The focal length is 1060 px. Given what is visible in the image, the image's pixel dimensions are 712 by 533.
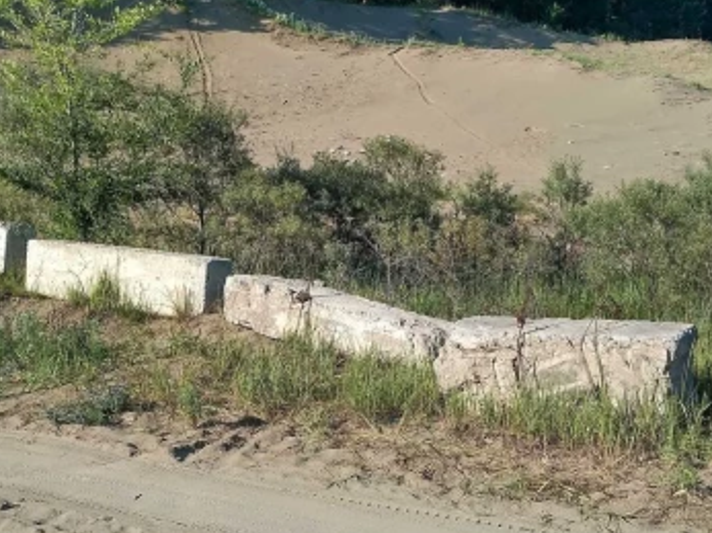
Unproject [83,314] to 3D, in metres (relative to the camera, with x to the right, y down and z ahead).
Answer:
(-2.36, 0.42, 9.00)

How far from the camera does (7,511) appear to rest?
535 cm

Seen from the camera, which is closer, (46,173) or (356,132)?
(46,173)

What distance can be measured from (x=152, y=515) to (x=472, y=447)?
1.94 metres

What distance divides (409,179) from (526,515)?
820 centimetres

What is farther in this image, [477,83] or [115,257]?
[477,83]

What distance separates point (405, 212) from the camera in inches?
493

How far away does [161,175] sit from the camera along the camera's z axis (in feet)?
39.2

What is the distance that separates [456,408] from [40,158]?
21.6ft

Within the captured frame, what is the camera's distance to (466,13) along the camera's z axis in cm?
6016

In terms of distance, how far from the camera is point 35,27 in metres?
11.2

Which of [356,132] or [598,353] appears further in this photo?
[356,132]

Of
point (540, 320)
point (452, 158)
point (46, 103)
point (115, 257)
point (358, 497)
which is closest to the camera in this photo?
point (358, 497)

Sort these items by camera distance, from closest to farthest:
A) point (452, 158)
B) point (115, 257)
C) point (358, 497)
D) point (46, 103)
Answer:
point (358, 497) < point (115, 257) < point (46, 103) < point (452, 158)

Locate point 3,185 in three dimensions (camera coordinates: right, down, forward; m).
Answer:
(-3.96, -0.91, 11.67)

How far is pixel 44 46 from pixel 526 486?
25.7 ft

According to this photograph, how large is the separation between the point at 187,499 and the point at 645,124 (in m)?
32.3

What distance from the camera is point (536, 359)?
6.49 metres

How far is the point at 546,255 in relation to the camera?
11199mm

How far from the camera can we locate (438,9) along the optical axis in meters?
60.3

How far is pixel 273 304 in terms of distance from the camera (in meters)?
8.12

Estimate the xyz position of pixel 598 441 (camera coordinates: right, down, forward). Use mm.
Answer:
(1347, 981, 5982)

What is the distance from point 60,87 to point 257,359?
5099mm
